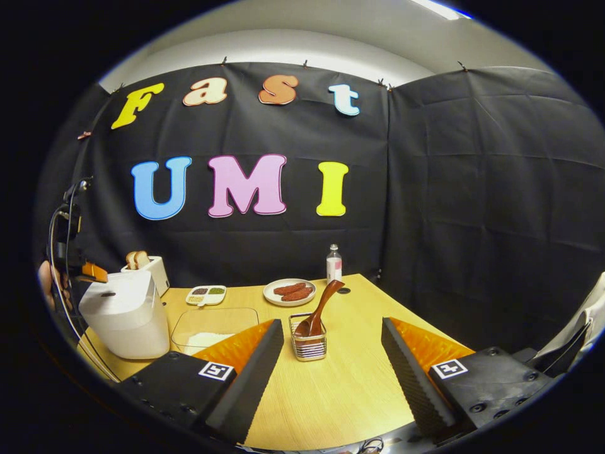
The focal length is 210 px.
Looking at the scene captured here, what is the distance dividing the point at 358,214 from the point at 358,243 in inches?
7.34

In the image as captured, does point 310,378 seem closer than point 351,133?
Yes

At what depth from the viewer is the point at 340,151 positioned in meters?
1.044

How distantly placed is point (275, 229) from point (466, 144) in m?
1.063

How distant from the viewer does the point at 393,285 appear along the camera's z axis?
41.74 inches

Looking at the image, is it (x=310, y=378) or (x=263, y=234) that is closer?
(x=310, y=378)

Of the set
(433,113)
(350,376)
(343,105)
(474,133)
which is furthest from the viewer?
(343,105)

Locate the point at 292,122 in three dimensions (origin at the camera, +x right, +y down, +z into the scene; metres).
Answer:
(-0.075, -0.627, 0.938)

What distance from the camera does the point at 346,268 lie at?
1082 mm

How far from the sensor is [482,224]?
2.031ft

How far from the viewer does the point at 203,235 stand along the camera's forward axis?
2.801ft

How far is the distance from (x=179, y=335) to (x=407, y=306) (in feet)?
3.626

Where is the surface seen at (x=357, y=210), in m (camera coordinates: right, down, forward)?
(0.300, -0.103, 1.087)

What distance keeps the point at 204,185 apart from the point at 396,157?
42.89 inches

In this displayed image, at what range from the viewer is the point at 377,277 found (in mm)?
1172

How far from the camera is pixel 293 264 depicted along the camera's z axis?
3.210 ft

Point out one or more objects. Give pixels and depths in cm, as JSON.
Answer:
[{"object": "light wooden table", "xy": [344, 384], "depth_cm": 27.9}]

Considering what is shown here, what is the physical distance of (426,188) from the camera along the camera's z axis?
0.897 m
